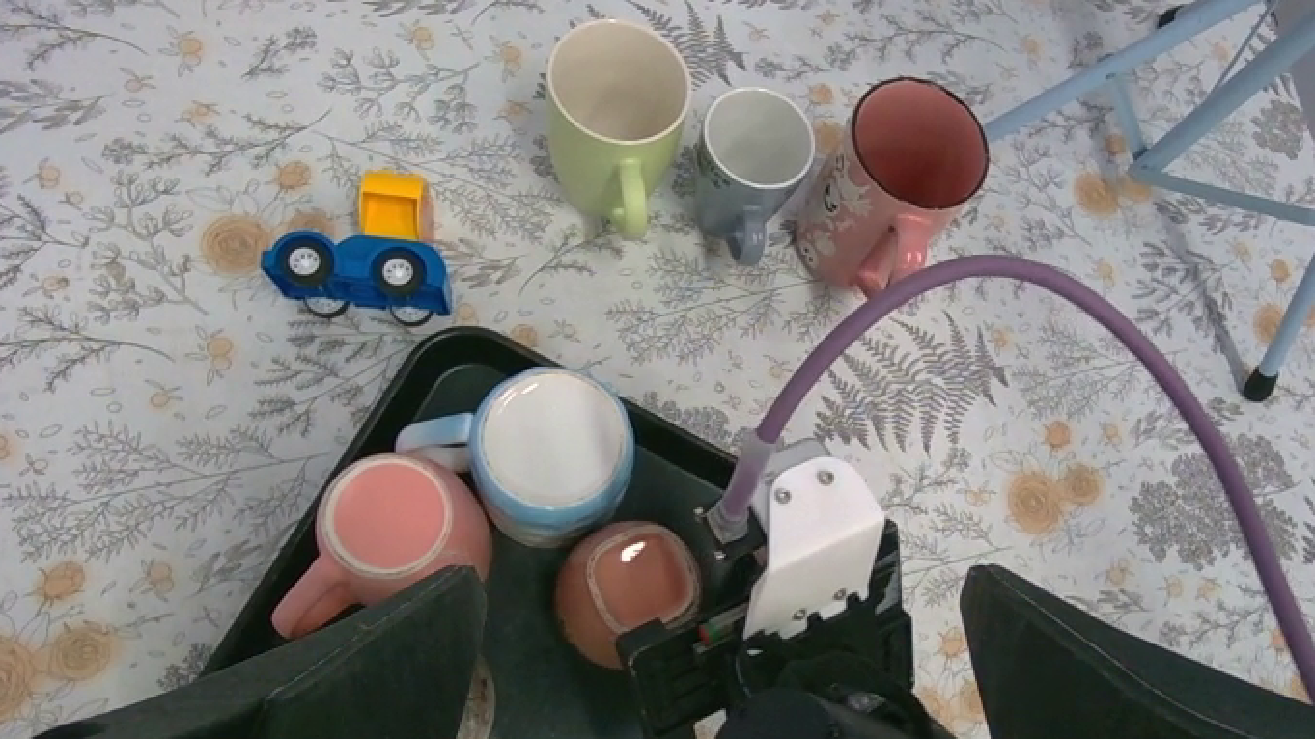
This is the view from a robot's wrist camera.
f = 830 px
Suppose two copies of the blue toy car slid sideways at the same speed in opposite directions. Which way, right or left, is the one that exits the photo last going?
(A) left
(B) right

B

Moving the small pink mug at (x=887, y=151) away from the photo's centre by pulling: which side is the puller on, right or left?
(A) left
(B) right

B

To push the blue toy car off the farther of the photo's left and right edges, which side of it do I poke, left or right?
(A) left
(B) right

A

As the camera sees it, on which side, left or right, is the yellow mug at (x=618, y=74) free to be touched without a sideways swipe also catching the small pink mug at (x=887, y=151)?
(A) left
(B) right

A

